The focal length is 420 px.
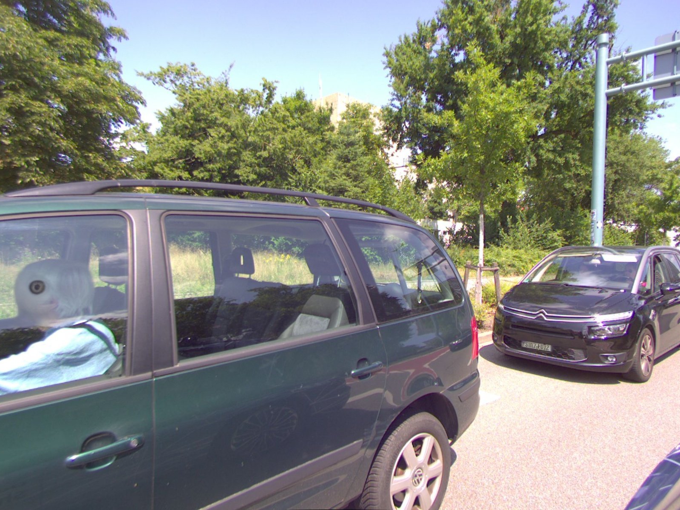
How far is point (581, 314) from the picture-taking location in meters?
4.91

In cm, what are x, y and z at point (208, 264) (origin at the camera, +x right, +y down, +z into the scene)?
(-50, 3, 161)

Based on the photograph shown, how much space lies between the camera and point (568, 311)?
5050 millimetres

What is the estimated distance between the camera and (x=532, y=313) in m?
5.36

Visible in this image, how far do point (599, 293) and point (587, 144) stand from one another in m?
24.5

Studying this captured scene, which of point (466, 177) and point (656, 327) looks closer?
point (656, 327)

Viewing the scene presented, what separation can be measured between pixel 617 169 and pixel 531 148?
1351 centimetres

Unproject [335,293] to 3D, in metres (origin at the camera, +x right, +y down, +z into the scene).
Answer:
(-0.04, 0.33, 3.80)

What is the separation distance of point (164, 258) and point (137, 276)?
2.35 feet

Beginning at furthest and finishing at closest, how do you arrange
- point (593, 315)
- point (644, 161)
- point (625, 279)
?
point (644, 161) > point (625, 279) > point (593, 315)

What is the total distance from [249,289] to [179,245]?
1.94 m

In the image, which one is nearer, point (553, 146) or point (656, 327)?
point (656, 327)

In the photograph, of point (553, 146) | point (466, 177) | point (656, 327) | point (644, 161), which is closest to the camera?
point (656, 327)

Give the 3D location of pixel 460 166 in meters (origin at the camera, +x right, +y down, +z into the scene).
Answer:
(2.43, -1.72, 8.52)

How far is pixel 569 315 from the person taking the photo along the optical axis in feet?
16.2

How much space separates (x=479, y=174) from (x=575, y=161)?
1768 centimetres

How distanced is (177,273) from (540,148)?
25.2 m

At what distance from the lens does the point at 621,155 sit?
1270 inches

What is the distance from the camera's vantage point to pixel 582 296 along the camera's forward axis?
518 centimetres

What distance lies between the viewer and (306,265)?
81.6 inches

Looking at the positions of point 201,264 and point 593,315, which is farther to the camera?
point 593,315

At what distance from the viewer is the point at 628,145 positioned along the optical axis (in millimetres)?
32607

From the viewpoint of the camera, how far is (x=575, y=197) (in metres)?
36.8
